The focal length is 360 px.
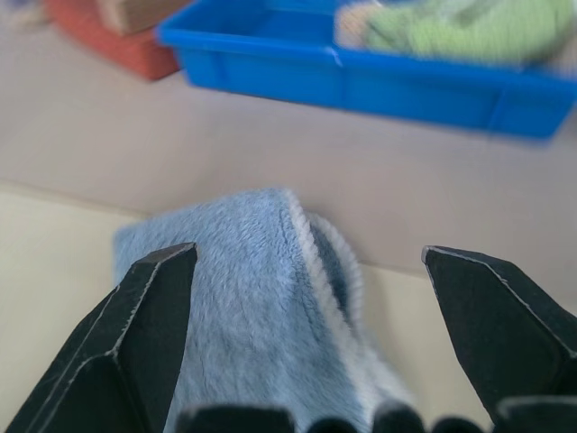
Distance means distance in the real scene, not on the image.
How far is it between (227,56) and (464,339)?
1.025 ft

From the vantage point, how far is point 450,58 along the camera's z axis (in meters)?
0.267

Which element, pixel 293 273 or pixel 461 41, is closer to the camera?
pixel 293 273

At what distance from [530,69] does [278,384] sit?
0.947 ft

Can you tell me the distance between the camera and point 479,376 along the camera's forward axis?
7.7 centimetres

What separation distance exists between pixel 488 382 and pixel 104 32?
0.472 meters

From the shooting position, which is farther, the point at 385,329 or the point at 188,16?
the point at 188,16

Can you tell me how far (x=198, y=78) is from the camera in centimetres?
35.6

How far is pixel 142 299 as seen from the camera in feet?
0.217

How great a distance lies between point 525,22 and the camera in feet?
0.851

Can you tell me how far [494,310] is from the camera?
0.073 m

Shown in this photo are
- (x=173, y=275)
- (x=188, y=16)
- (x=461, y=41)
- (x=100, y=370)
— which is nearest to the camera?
(x=100, y=370)

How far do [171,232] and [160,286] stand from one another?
133 millimetres

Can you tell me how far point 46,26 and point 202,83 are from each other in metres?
0.309

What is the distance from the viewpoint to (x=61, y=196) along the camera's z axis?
0.863 ft

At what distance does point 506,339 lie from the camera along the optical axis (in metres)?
0.069

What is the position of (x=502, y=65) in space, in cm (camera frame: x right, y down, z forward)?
(16.4, -11.3, 26.4)

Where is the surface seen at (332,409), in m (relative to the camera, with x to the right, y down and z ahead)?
(0.019, 0.077, 0.140)

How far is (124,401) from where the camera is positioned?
0.060m

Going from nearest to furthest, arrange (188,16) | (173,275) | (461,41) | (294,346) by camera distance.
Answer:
(173,275)
(294,346)
(461,41)
(188,16)

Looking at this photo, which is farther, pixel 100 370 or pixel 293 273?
pixel 293 273

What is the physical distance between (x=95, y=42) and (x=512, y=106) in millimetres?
446

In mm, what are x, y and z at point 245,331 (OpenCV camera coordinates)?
(-18, 54, 166)
